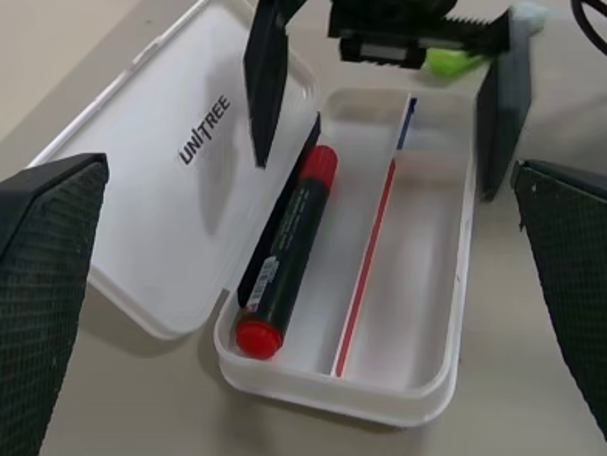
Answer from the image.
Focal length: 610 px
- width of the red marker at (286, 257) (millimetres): 16
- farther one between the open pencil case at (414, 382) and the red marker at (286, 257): red marker
